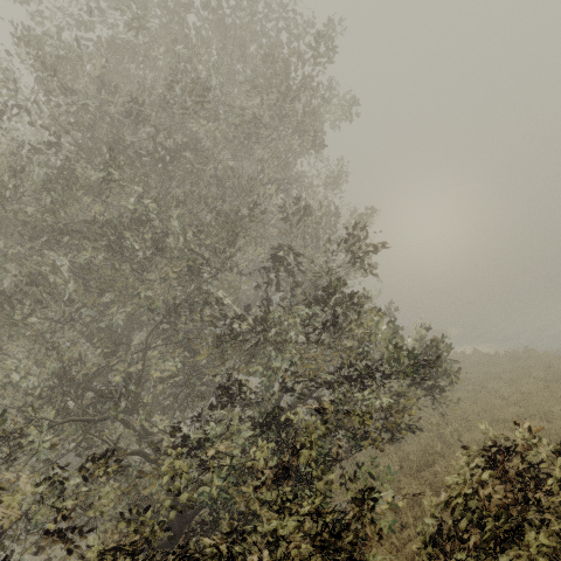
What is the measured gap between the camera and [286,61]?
910 cm

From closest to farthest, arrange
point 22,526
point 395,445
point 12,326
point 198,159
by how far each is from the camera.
point 22,526 < point 12,326 < point 198,159 < point 395,445

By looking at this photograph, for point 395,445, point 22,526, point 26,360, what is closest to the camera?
point 22,526

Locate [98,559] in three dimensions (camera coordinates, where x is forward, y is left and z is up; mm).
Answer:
(4003, 1964, -3030)

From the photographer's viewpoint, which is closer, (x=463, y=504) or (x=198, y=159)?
(x=463, y=504)

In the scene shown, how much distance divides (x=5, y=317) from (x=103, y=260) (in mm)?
2402

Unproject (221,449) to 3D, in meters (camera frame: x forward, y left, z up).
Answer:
(4.26, 0.68, -1.96)

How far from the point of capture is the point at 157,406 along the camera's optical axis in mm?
9316

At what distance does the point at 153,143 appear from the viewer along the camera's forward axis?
8.06 meters

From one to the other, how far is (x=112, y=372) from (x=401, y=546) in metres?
7.74

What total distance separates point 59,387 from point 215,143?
651cm

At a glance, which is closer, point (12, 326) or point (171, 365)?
point (12, 326)

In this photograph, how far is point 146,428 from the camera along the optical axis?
8485mm

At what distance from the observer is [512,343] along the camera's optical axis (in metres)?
27.3

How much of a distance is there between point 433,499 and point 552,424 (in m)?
7.85

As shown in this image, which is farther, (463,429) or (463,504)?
(463,429)

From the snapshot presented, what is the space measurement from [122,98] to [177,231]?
13.1ft

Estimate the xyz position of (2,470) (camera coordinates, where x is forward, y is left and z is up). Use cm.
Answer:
(492, 357, -247)

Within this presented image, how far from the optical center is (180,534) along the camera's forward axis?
8.32 m

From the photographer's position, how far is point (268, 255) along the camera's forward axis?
8.63m

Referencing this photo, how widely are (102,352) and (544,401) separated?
1552 centimetres

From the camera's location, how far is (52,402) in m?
7.30
